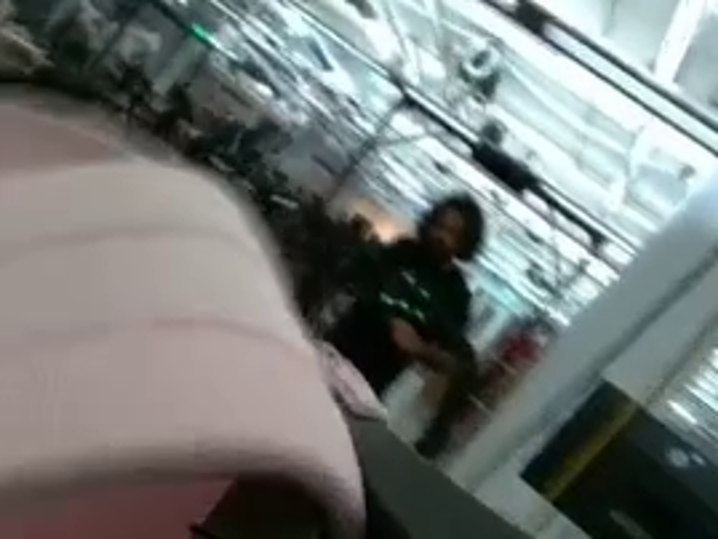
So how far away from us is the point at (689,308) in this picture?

420 centimeters

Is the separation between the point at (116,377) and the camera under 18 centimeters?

yes

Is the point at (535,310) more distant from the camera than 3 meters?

yes

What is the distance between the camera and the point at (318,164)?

521 centimeters

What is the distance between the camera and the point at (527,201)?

503 centimeters

